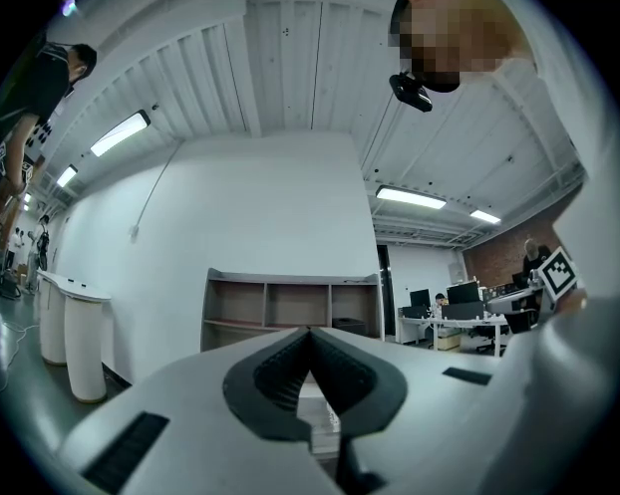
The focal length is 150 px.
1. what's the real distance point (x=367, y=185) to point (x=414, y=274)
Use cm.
About 329.0 cm apart.
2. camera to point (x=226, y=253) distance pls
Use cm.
Around 86.7 cm.
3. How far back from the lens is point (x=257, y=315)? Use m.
Maybe 0.754 m.
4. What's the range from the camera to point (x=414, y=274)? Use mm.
It's roughly 3928 mm from the lens.
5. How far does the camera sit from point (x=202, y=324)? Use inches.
About 23.3 in from the camera.
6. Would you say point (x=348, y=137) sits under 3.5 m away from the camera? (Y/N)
Y
